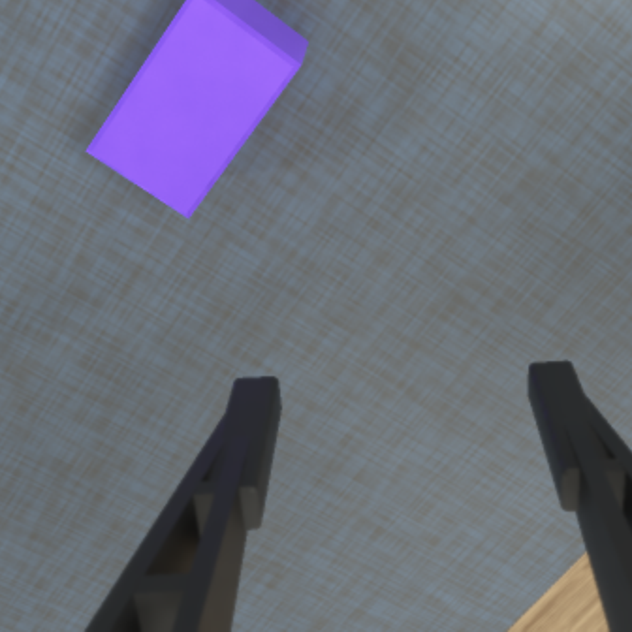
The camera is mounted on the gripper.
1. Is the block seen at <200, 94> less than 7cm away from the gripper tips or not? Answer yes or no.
no
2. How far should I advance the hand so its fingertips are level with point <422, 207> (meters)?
0.129m
